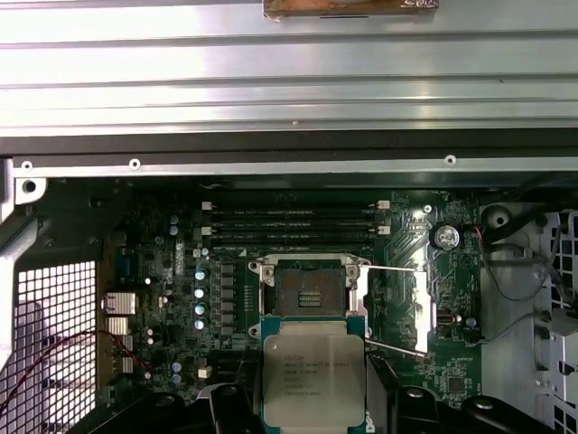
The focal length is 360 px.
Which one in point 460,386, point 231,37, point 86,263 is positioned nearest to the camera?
point 86,263

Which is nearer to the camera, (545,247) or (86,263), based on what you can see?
(86,263)

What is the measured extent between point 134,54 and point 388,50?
0.767 feet

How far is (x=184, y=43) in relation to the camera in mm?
328

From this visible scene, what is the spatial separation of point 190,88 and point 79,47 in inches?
4.52

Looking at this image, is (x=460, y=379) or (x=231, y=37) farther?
(x=231, y=37)

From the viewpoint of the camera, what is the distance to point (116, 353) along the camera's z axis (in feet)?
0.952

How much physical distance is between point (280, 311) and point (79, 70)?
0.289m

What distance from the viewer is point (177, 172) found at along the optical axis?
0.157 meters

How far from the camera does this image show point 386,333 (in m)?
0.298

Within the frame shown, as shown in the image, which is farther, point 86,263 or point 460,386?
point 460,386

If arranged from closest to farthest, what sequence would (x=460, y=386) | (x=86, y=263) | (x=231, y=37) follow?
(x=86, y=263) → (x=460, y=386) → (x=231, y=37)

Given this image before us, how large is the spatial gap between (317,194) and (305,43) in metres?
0.142

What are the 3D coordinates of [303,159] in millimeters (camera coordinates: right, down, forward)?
(7, -27, 155)

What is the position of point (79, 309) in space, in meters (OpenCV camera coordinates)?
(-0.148, 0.062, 0.251)

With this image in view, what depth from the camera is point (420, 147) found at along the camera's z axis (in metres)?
0.152

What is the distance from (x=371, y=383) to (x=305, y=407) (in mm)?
29

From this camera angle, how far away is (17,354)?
19.4 centimetres

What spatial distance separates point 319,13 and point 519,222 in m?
0.258

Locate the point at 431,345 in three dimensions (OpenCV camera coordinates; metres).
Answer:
(0.120, 0.103, 0.297)

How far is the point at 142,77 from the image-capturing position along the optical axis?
329 millimetres

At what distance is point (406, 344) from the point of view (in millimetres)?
298

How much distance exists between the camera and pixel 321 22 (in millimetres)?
325
